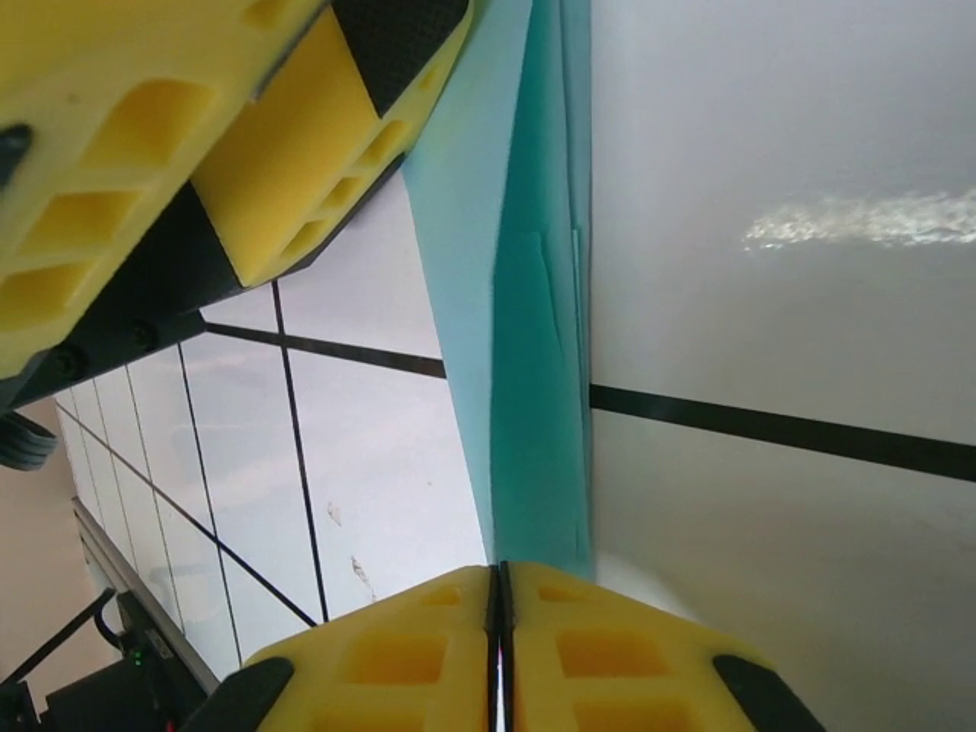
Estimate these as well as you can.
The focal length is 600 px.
### Measured only along the gripper's pointing direction, how far away from the fingertips is the paper at (x=534, y=382) in cm? Answer in JSON.
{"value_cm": 2.2}

### The paper at (x=534, y=382) is the target. How far do I shift sideways and vertically to align in cm? Answer in JSON. Use signs: + is right and up.
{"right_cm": 0.6, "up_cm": 2.6}

